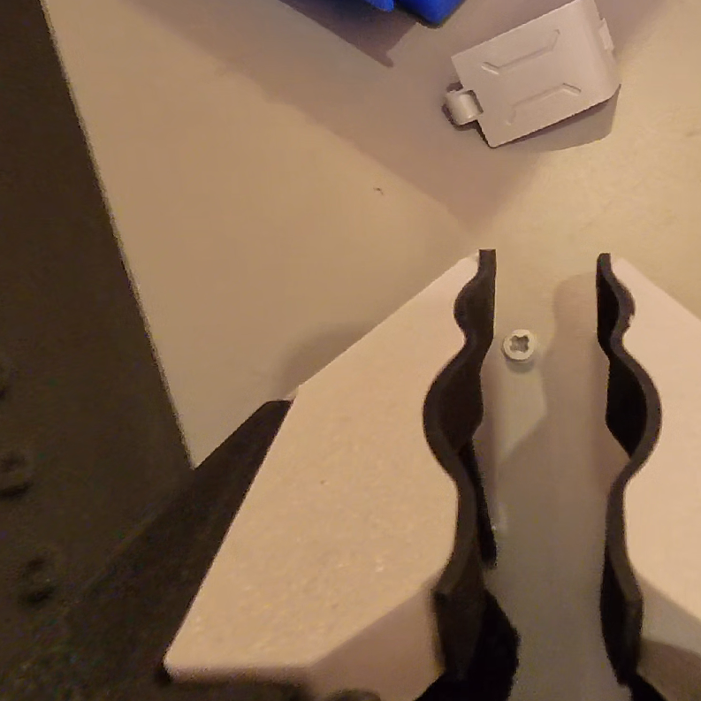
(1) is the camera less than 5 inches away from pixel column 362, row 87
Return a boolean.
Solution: false
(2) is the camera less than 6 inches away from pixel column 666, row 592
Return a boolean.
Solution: true
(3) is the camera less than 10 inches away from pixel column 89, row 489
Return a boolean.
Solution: true
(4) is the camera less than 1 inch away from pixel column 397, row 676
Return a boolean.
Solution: false
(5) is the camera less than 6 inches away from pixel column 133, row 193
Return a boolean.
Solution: false
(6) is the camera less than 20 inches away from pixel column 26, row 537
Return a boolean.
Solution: true
